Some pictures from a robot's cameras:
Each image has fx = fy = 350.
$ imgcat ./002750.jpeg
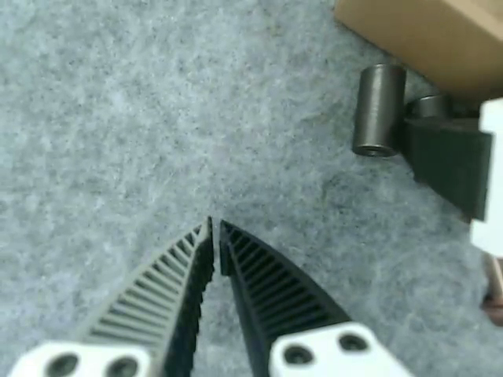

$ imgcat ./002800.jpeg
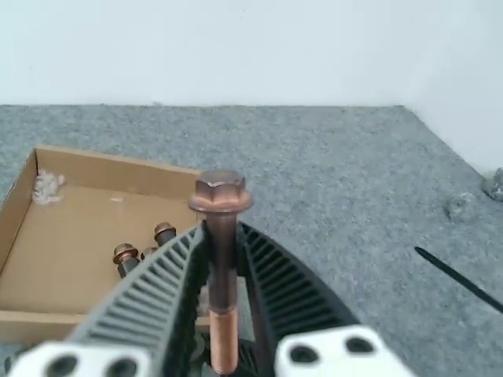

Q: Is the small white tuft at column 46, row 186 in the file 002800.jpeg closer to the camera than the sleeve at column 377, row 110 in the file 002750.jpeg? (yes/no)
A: No.
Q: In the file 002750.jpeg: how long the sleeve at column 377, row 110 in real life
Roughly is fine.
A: About 36 mm.
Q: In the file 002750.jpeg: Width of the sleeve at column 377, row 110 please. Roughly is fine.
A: About 18 mm.
